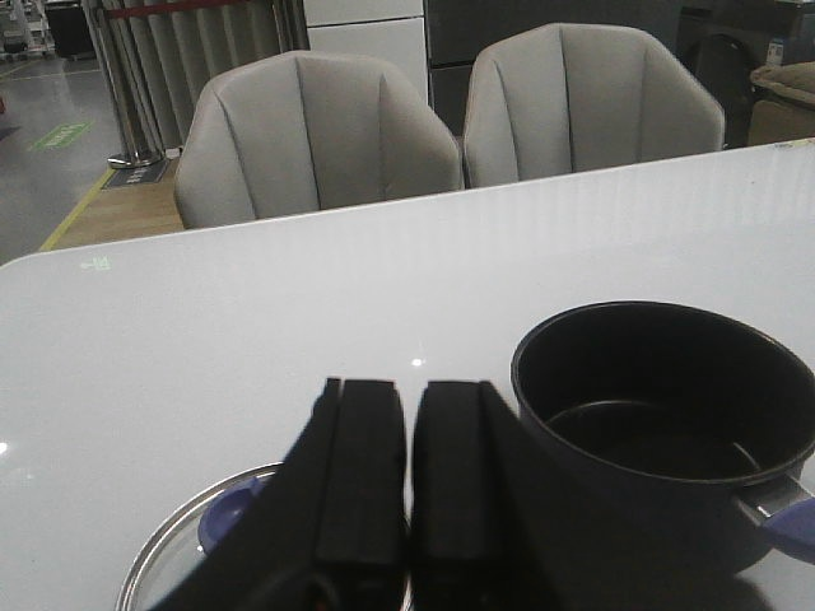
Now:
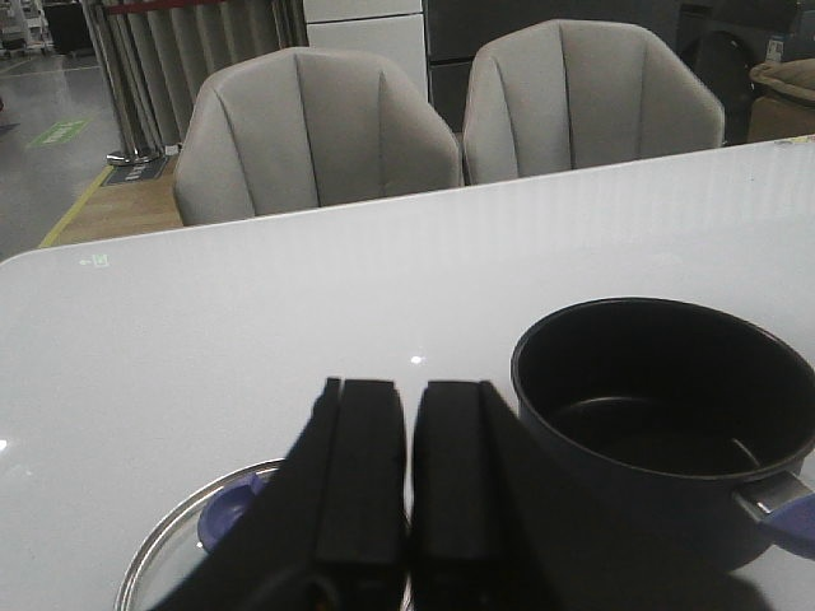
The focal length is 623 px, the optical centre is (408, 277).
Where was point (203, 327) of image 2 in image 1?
[203, 330]
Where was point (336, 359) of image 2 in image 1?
[337, 360]
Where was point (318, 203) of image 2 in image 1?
[319, 205]
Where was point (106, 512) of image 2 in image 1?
[106, 515]
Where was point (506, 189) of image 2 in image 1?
[506, 192]
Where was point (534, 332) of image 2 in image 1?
[534, 335]
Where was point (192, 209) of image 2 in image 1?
[193, 212]
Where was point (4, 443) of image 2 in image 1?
[4, 446]
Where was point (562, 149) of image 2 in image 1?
[562, 152]
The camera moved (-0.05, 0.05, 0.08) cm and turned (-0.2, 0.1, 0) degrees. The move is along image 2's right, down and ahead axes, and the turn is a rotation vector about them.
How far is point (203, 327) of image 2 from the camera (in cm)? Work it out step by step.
Match in image 1: (203, 330)
Lens distortion: small
Corrected for the turn = (203, 330) rotated by (0.2, -0.1, 0) degrees = (202, 328)
Parallax in x = 202 - 203 = -1 px, too small to triangulate
Depth ~ 63.1 cm
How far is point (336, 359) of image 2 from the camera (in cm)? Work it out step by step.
Match in image 1: (337, 360)
Lens distortion: small
Corrected for the turn = (337, 360) rotated by (0.2, -0.1, 0) degrees = (336, 358)
Parallax in y = 358 - 359 = -1 px, too small to triangulate
Depth ~ 56.1 cm
